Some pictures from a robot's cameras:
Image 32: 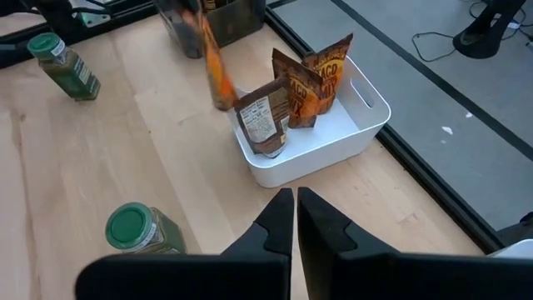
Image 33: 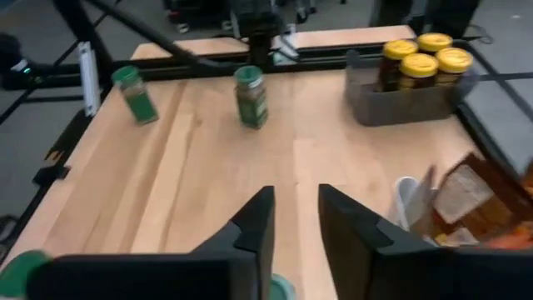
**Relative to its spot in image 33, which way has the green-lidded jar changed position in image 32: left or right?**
left

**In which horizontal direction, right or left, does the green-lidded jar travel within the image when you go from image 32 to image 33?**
right

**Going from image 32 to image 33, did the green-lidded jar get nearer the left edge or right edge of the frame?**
right edge

